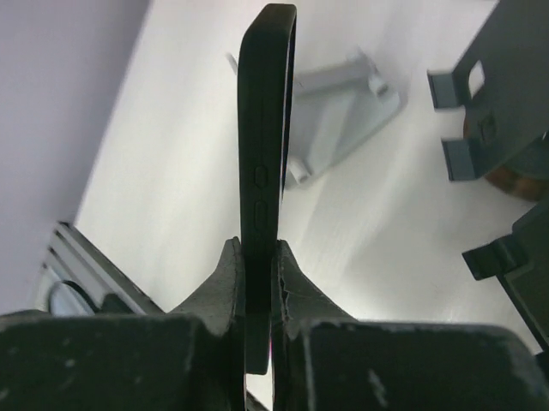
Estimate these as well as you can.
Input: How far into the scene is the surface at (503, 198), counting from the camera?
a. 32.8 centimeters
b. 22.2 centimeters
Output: b
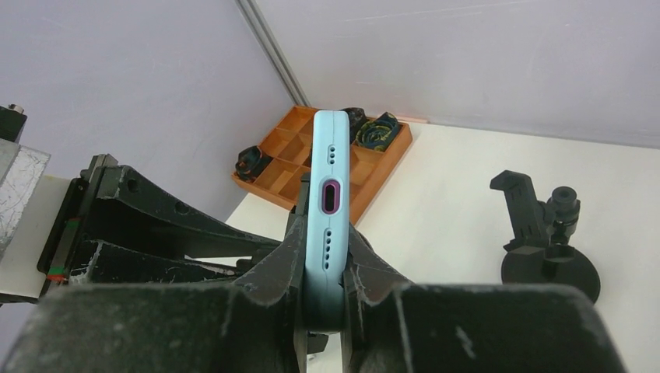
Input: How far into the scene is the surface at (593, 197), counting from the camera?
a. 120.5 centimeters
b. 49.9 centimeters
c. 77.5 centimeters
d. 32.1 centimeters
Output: b
